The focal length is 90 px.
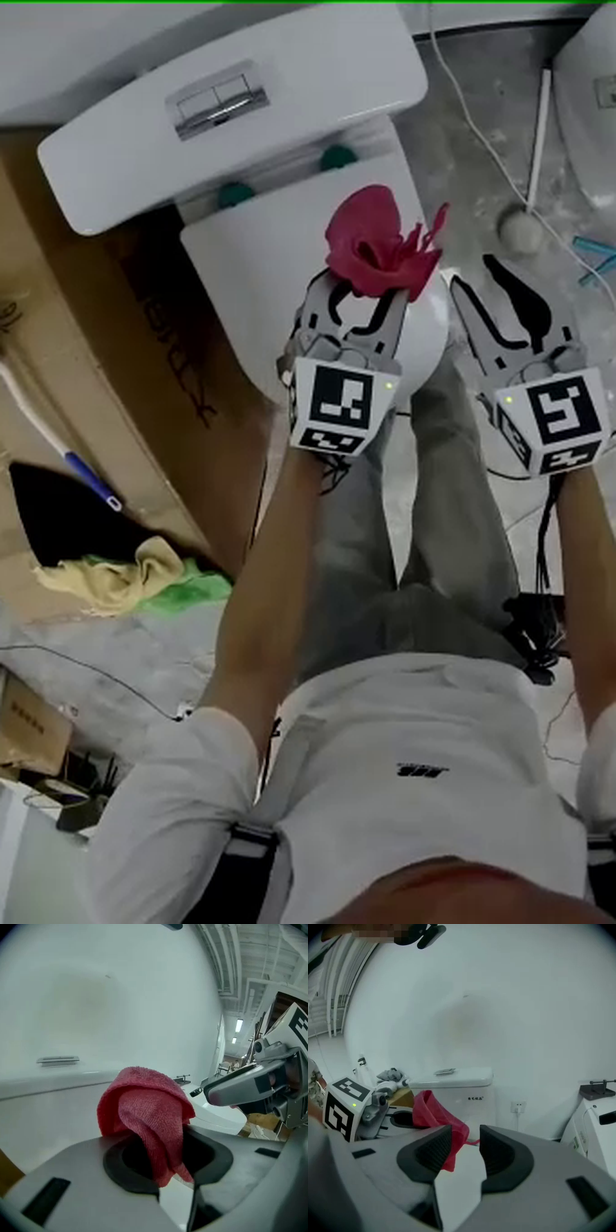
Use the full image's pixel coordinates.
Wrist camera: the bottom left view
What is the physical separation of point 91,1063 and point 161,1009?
19.53 inches

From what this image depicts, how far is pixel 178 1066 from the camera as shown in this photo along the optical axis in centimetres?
88.4

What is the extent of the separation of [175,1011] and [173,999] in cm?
8.8

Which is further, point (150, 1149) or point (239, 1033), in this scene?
point (239, 1033)

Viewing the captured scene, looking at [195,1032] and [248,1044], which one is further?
[248,1044]

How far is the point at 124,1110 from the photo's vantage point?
0.07m

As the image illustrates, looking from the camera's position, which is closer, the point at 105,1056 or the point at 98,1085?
the point at 98,1085

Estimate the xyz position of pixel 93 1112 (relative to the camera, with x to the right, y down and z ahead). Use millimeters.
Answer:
(-126, 69, 172)

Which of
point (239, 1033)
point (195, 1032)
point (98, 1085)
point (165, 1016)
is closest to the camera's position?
point (98, 1085)

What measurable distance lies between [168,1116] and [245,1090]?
9.0 centimetres

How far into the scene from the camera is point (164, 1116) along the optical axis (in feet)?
0.24

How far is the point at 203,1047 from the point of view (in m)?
1.33

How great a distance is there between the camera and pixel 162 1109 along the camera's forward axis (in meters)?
0.07

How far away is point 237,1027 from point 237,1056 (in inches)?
62.11

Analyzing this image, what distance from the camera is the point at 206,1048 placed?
4.831ft

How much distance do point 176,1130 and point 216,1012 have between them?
2.36 metres

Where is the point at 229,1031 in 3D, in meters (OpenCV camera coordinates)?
(3.334, -2.128, 3.090)

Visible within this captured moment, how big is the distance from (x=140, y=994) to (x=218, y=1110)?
852mm

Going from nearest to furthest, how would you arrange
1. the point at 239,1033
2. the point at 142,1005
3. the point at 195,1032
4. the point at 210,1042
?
the point at 142,1005, the point at 195,1032, the point at 210,1042, the point at 239,1033

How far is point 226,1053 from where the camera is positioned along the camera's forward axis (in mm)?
3797

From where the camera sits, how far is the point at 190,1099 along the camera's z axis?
0.62 m

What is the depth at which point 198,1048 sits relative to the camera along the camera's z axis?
116.8cm

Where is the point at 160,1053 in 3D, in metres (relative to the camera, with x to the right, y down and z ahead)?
(0.047, -0.170, 0.632)
